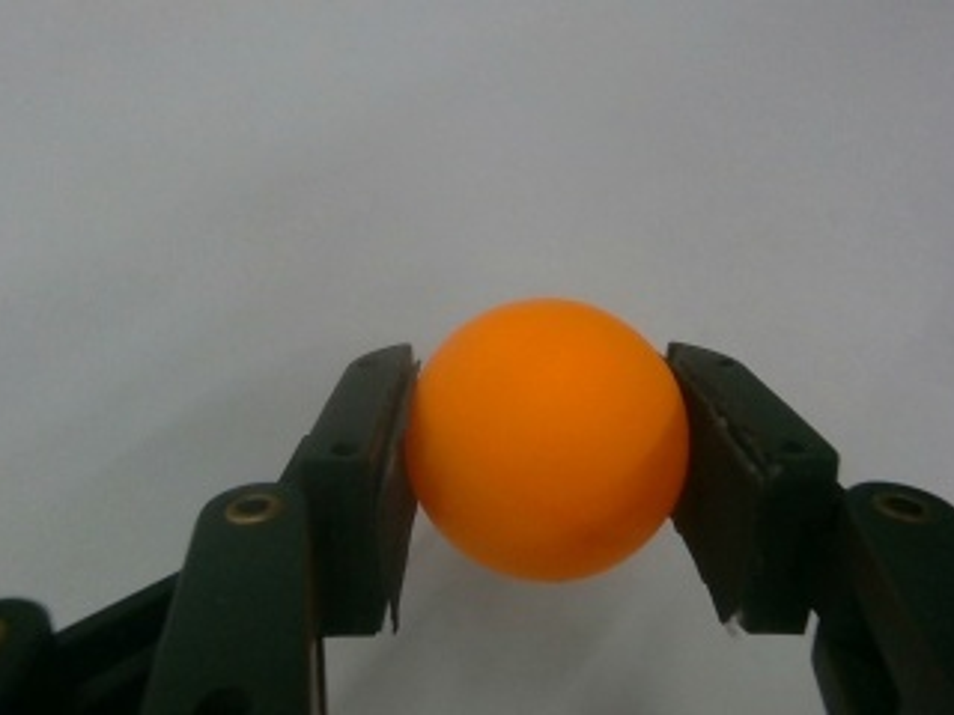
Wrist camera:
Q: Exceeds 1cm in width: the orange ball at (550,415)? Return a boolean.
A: True
